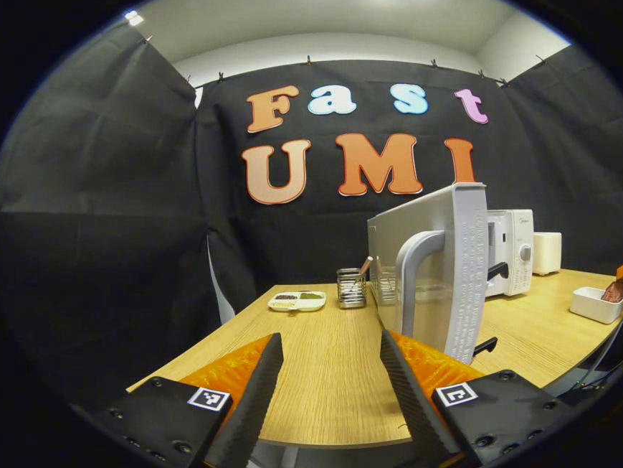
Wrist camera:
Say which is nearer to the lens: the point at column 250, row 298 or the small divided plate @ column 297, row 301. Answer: That would be the small divided plate @ column 297, row 301.
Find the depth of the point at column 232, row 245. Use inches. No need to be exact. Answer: Estimated at 41in.
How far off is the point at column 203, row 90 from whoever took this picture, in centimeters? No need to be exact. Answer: Depth: 104cm.
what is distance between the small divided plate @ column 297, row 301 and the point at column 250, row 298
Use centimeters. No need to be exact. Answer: roughly 54cm
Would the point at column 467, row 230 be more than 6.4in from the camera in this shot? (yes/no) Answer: no
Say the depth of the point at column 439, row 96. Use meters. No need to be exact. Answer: The depth is 0.86m.
